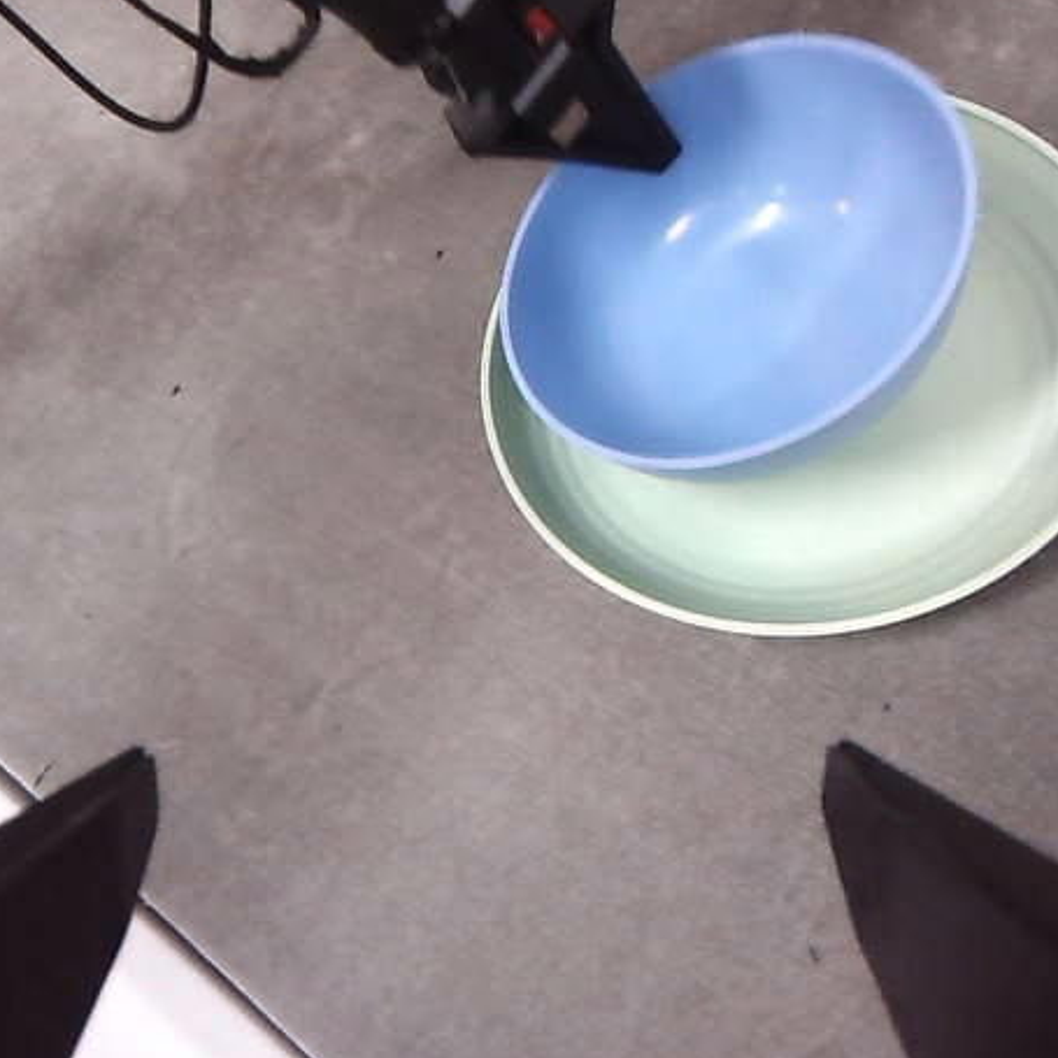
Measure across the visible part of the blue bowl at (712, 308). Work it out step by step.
True size ≈ 14.1 cm
Opposite edges: (557, 429), (941, 94)
Size in the image = √((941 - 557)² + (429 - 94)²) = 510 px
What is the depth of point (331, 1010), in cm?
31.6
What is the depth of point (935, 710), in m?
0.298
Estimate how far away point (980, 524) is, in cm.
30.4
